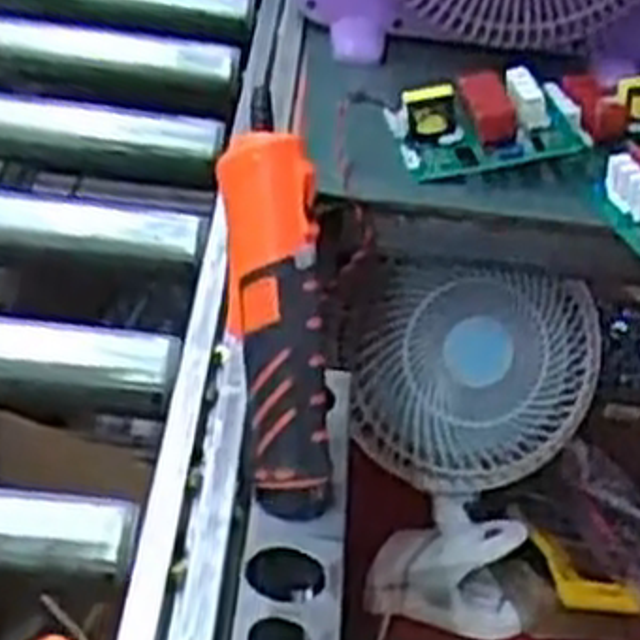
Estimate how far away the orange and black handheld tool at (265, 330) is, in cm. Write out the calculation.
Edge pixels: (257, 88), (290, 518)
Real span parallel to the image plane: about 22.1 cm
Span in the image = sqrt((290 - 257)^2 + (518 - 88)^2) = 431 px
Focal length: about 1380 px
Distance from the camera = focal length * real span / span in the image = 1380 * 22.1 / 431 = 70.8 cm
